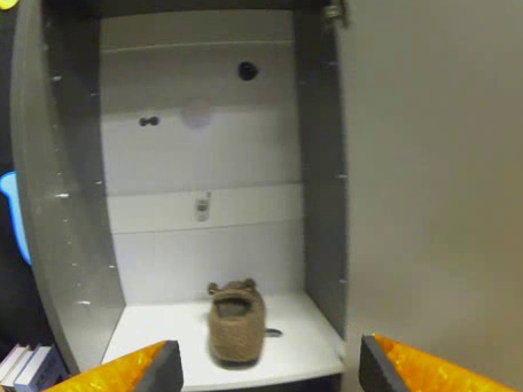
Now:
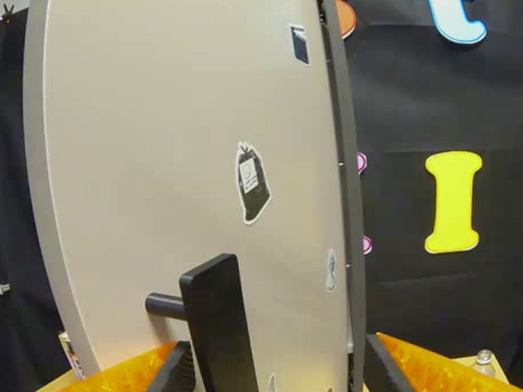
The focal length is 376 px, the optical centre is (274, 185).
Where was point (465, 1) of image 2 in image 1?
hidden
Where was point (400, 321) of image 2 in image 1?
hidden
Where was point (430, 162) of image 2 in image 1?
hidden
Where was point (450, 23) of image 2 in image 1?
hidden
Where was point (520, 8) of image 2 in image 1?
hidden
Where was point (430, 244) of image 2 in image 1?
hidden
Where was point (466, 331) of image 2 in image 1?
hidden
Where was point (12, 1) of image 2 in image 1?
out of view
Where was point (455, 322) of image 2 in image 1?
hidden
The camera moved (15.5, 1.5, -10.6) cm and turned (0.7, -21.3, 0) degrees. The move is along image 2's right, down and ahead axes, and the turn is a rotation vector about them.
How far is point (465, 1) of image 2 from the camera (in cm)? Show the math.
Same point in image 1: hidden, so can't triangulate
Depth by eye ≈ 81.7 cm
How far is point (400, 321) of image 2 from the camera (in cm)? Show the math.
Same point in image 1: hidden, so can't triangulate
Depth by eye ≈ 96.2 cm
